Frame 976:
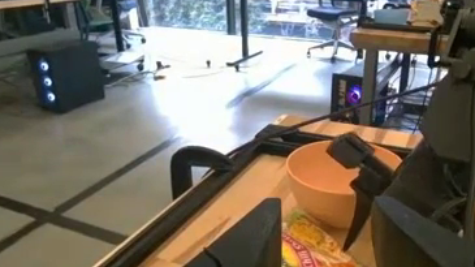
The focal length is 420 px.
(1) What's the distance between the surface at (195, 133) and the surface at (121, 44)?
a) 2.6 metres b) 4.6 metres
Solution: a
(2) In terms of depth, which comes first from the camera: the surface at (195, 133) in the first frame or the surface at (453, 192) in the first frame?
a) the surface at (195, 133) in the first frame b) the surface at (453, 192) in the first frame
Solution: b
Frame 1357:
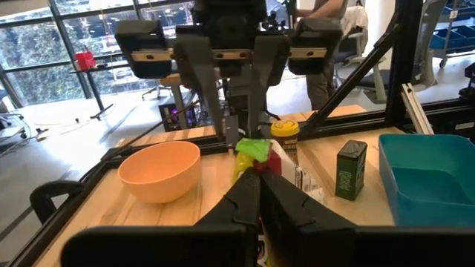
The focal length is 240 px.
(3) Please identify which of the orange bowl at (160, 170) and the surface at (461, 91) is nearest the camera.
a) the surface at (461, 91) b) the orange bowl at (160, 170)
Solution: b
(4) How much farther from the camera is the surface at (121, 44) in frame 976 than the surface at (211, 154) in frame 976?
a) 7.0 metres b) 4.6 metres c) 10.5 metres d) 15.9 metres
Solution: b
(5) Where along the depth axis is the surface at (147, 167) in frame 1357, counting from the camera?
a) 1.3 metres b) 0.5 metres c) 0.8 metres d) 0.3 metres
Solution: b
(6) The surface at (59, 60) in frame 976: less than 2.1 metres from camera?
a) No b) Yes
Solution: a
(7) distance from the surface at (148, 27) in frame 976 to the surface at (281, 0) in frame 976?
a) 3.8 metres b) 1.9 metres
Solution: b
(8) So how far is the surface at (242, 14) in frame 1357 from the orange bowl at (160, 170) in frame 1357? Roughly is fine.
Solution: 0.4 metres
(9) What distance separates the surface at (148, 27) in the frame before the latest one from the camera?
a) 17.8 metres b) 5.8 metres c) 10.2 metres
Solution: b
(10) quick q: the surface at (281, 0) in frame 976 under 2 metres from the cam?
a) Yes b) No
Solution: b
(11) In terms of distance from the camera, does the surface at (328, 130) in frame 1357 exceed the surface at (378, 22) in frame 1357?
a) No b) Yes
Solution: a
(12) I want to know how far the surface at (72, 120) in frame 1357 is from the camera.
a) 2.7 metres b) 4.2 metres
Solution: b
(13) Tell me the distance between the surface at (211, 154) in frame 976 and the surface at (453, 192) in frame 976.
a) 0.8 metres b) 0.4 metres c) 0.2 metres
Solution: b
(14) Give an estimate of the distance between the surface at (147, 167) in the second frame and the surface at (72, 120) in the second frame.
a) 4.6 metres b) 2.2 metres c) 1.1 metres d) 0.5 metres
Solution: a
